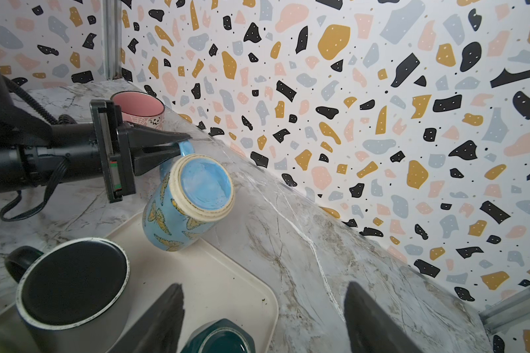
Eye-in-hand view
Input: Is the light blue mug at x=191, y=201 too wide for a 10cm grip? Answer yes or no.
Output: No
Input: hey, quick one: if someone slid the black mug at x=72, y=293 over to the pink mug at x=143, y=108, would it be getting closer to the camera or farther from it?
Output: Farther
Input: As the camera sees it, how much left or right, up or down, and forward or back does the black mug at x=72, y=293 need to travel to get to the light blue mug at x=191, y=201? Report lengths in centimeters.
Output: Right 8.9cm; up 6.9cm; forward 4.4cm
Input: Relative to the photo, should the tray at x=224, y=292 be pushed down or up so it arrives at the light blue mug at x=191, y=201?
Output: Up
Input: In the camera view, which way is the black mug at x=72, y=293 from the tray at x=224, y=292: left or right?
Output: Left
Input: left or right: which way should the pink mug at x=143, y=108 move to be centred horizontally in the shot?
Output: Right
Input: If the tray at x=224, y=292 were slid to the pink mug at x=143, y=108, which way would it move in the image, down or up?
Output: Up
